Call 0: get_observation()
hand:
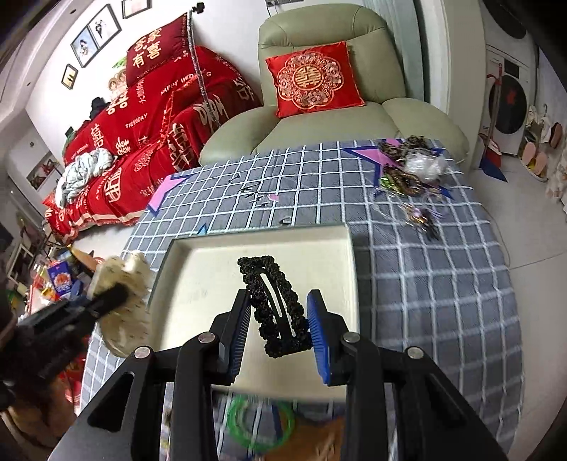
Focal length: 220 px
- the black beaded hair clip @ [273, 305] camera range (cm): 12.1
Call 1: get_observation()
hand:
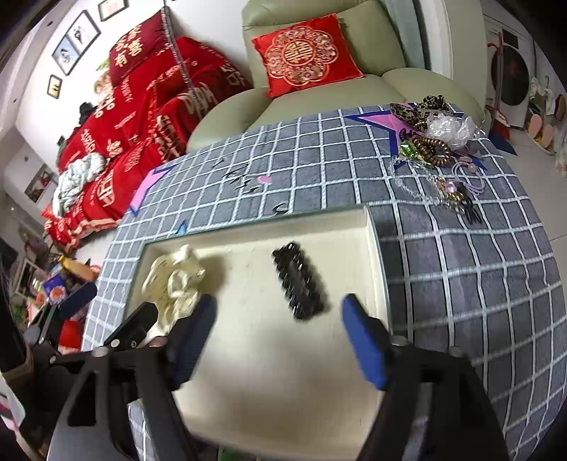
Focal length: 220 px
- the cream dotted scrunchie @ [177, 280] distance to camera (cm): 21.0
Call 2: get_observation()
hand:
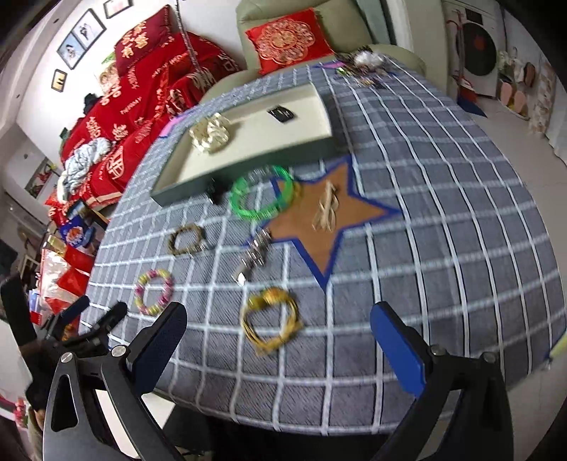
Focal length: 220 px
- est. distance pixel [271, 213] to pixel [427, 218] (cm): 16.2
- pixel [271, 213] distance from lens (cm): 23.4
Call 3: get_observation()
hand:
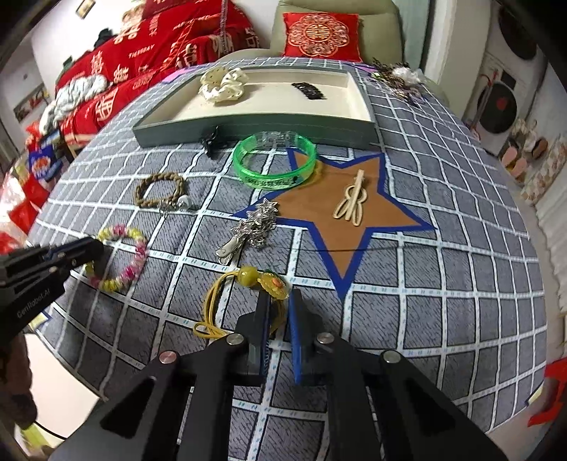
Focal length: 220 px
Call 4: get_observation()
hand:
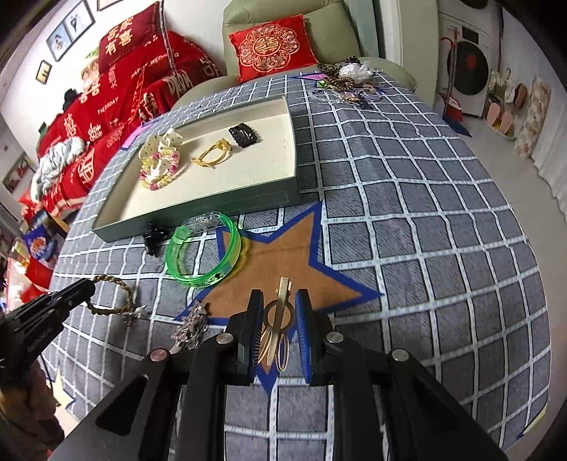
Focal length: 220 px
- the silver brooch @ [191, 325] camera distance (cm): 15.9
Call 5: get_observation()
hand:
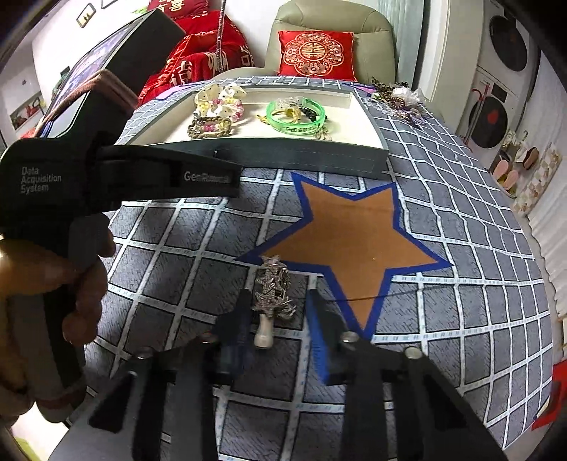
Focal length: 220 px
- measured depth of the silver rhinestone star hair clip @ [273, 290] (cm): 12.7
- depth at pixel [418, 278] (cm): 13.4
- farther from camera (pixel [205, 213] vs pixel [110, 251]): pixel [205, 213]
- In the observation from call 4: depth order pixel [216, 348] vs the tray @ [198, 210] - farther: tray @ [198, 210]
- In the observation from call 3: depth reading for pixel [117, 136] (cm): 27.7
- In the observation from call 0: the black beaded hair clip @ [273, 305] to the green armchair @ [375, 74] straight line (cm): 114.8
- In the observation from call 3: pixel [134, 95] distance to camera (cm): 87.4
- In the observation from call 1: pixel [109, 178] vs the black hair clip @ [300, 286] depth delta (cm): 89.1
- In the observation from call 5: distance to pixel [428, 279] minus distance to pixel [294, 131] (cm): -10.6
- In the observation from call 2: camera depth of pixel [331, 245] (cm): 19.5
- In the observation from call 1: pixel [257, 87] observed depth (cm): 92.6
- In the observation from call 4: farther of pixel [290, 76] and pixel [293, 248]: pixel [290, 76]
